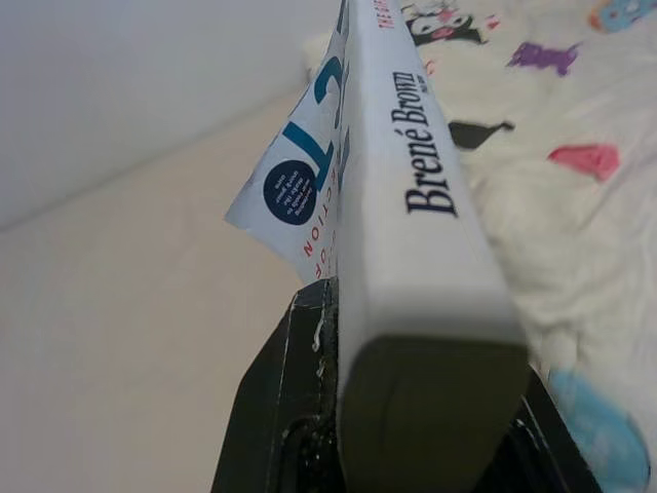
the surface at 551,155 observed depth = 47.1 cm
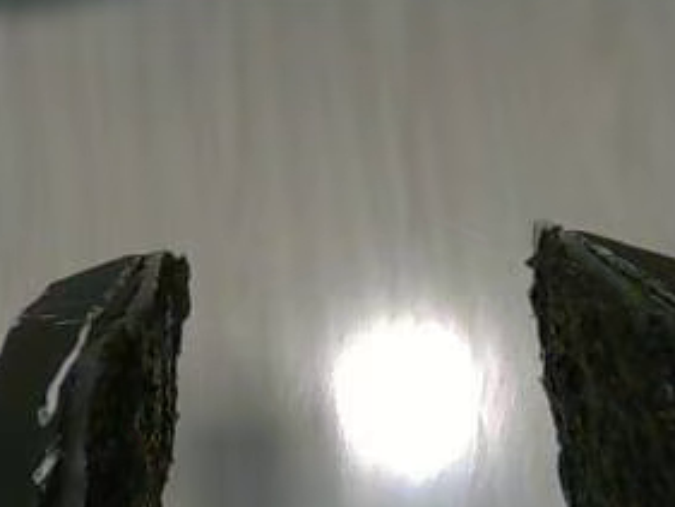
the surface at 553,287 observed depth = 10.7 cm
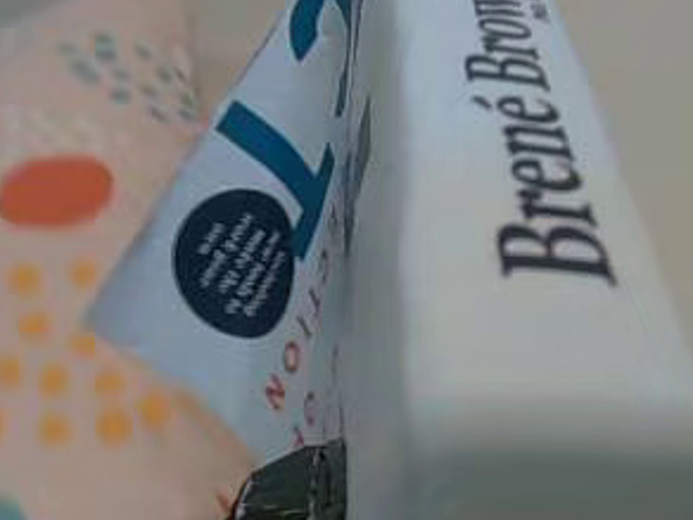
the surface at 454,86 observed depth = 7.7 cm
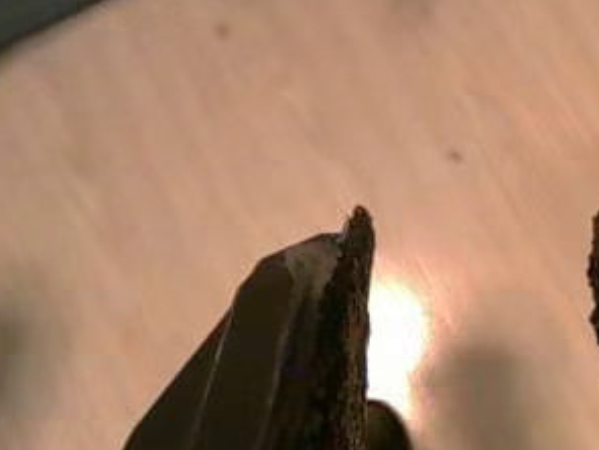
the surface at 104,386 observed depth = 69.2 cm
